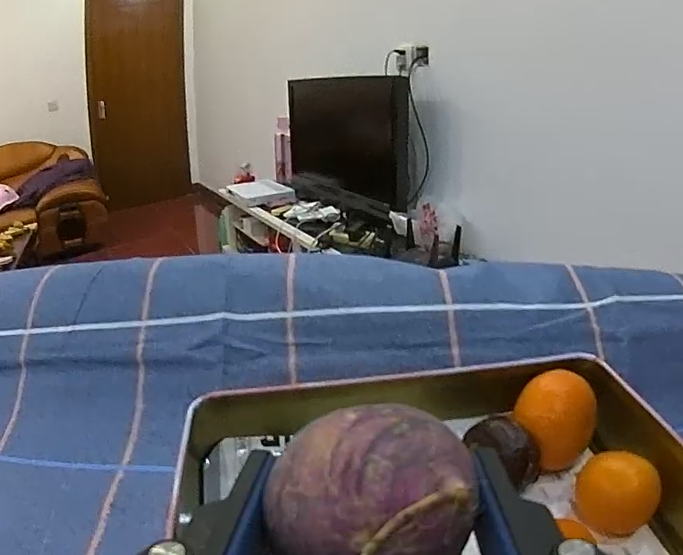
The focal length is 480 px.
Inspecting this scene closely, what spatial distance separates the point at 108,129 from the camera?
3.73 meters

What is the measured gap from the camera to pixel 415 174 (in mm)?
1618

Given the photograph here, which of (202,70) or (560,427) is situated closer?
(560,427)

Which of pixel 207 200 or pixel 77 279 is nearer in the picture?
pixel 77 279

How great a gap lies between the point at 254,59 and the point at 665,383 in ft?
9.73

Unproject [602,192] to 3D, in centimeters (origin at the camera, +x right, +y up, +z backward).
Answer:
(62.8, 22.4, -103.9)

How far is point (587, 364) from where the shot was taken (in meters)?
0.22

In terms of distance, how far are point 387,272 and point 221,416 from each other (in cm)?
13.2

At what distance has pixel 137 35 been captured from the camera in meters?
3.59

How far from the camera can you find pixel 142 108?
151.56 inches

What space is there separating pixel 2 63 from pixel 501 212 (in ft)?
13.34

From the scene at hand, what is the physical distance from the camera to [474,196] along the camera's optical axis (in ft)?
4.68

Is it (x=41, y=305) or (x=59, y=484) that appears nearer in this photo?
(x=59, y=484)

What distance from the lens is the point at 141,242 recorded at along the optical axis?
3.19 meters

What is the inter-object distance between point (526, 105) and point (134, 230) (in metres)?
3.06

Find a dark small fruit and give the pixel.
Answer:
(506, 449)

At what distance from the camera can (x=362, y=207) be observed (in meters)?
1.63

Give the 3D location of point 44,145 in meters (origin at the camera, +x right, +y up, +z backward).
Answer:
(-2.379, 1.133, -3.224)

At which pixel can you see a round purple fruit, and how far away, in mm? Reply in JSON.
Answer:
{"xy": [371, 508], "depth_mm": 78}
